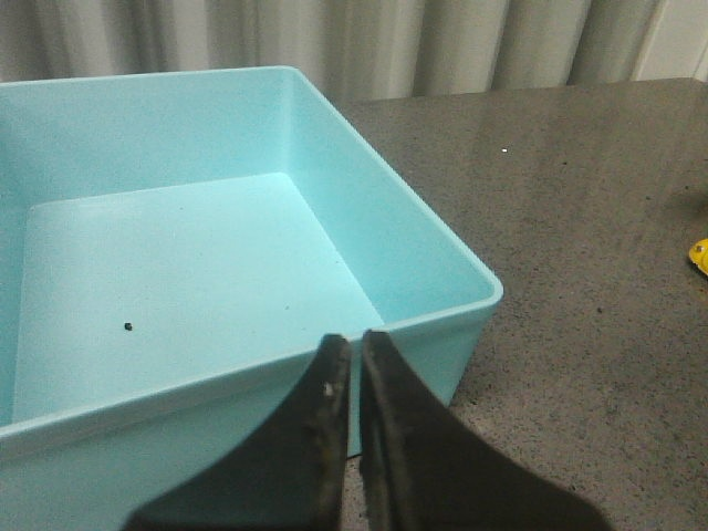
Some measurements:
**Tell me the distance from the camera to the box near x=200, y=221. Answer in a sentence.**
Seen from the camera, the box near x=200, y=221 lies at a depth of 44cm.

**Is it a move to the right to line the TCP up with the box near x=200, y=221? (yes/no)**
no

